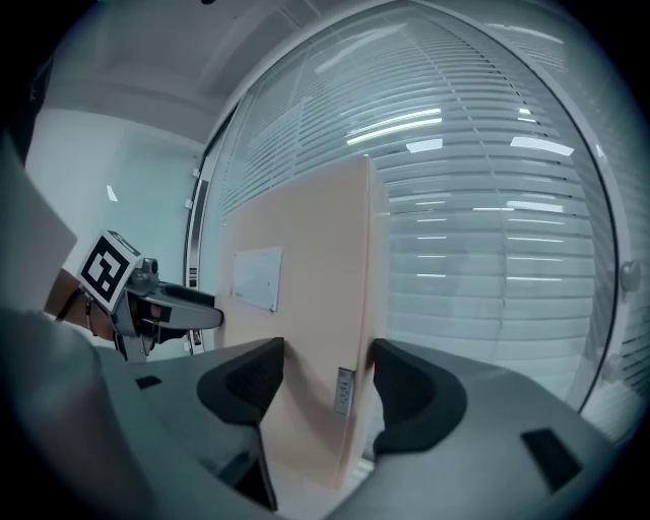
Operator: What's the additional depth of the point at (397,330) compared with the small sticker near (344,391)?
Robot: Approx. 8.2 cm
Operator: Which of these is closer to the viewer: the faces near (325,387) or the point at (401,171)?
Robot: The faces near (325,387)
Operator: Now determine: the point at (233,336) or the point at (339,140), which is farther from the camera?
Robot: The point at (339,140)
